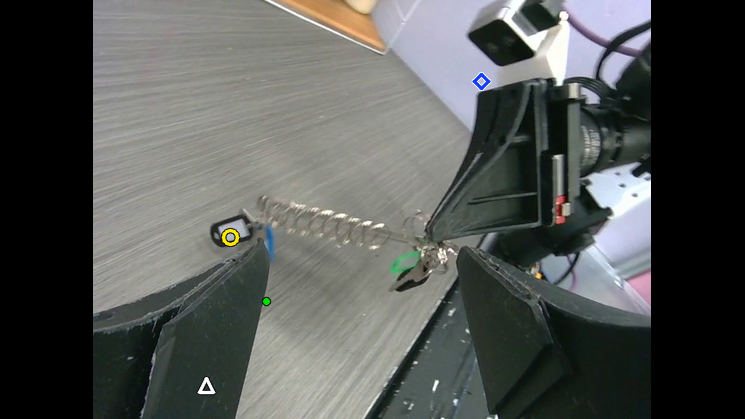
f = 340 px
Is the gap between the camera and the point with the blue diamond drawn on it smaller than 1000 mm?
Yes
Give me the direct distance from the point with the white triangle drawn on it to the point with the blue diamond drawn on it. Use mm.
772 mm
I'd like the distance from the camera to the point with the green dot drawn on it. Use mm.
295 mm
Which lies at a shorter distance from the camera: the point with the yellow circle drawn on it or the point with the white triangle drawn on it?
The point with the white triangle drawn on it
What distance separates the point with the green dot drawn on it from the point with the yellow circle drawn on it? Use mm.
64 mm
